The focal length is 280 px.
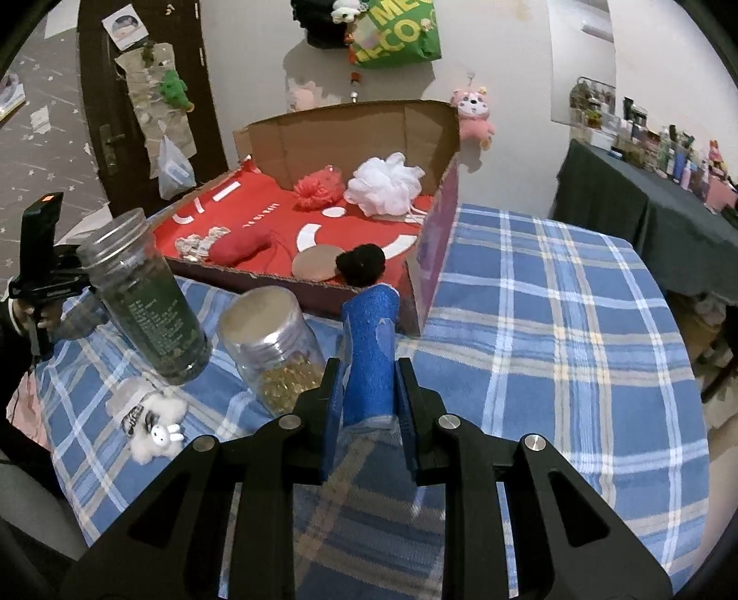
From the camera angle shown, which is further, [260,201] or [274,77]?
[274,77]

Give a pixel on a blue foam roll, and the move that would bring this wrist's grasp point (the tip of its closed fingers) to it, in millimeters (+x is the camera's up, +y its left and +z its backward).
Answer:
(371,365), offset (8, -1, 18)

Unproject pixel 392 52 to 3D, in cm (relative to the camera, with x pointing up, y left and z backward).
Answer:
(85.0, -9.2, -73.1)

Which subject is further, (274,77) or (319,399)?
(274,77)

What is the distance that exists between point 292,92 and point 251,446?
1.477m

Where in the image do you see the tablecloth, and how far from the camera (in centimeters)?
[554, 333], 18.3 centimeters

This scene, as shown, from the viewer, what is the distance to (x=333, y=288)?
18.5cm

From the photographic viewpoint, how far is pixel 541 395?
14.7 centimetres

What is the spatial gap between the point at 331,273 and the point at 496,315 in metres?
0.143

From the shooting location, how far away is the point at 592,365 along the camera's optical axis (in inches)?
6.05

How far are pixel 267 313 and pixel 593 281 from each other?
28.8 cm

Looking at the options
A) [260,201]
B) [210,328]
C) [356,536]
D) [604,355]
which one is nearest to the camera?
[356,536]

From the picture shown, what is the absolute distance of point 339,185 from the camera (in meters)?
0.388

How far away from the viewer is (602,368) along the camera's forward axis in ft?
0.489

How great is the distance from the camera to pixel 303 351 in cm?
12.6

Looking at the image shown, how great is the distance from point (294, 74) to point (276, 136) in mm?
1033

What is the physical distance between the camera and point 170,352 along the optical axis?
16.6cm

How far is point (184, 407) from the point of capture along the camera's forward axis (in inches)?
6.41

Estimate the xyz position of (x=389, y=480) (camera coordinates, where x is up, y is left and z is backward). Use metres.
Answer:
(-0.094, -0.012, -0.123)
